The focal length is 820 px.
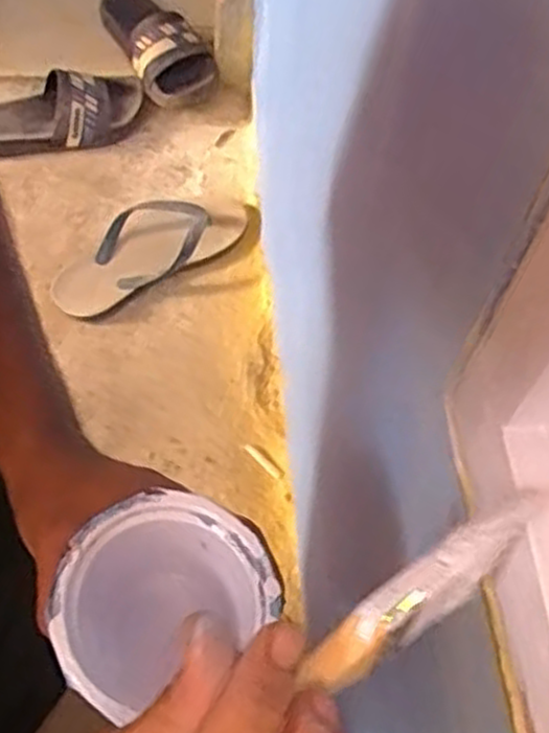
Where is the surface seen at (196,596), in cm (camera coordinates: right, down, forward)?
(-4.1, 12.0, 41.9)

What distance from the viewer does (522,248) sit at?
284 millimetres

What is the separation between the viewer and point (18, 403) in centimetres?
39.9

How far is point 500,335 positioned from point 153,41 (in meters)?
0.946

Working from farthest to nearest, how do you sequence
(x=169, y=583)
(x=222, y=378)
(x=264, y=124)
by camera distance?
(x=264, y=124), (x=222, y=378), (x=169, y=583)

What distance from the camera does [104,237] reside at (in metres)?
1.025

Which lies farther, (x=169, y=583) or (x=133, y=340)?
(x=133, y=340)

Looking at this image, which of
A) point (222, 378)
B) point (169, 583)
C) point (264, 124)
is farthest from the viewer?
point (264, 124)

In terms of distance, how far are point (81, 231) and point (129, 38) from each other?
31.2cm

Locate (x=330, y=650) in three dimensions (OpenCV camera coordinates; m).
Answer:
(0.017, 0.084, 0.236)

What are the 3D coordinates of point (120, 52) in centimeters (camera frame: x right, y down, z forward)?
(-22.1, -44.6, 119.1)

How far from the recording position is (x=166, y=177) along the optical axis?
1104 mm

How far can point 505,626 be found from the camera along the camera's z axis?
0.958ft

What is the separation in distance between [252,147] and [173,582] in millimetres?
815

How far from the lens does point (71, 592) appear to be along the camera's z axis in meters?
0.324

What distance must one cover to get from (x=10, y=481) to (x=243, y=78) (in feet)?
2.927

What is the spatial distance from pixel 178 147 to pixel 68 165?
150 mm

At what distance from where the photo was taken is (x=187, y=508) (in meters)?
0.344

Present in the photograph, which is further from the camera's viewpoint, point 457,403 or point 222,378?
point 222,378

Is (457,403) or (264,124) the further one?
(264,124)

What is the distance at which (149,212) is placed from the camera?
3.350 ft

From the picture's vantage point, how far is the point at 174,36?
1120 mm
